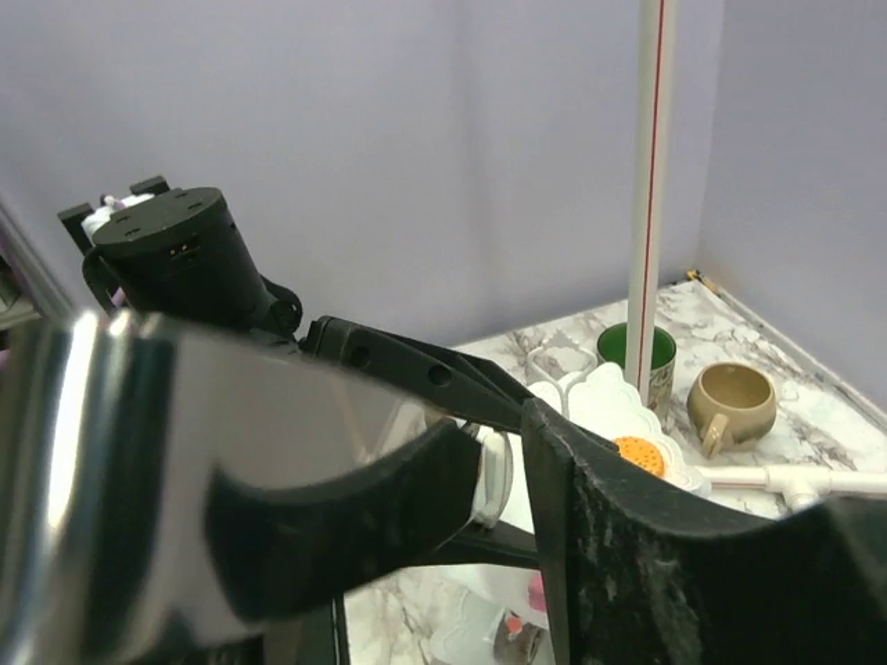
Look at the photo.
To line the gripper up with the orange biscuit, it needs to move 6.1 inches right.
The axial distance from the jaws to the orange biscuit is 4.5 inches.
